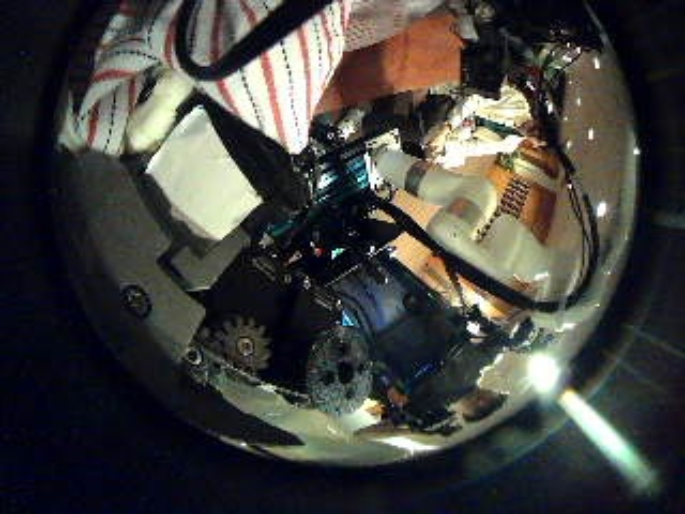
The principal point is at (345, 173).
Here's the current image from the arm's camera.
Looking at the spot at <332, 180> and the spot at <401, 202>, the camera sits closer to the spot at <332, 180>.
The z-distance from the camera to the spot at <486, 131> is 81.2cm.
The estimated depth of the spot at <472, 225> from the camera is 21.3cm.
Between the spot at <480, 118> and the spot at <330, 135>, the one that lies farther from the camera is the spot at <480, 118>.
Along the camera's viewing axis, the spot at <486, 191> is 23.5cm out.
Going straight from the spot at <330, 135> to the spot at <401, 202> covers 179.5cm.
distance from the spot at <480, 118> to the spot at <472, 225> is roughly 97.3cm
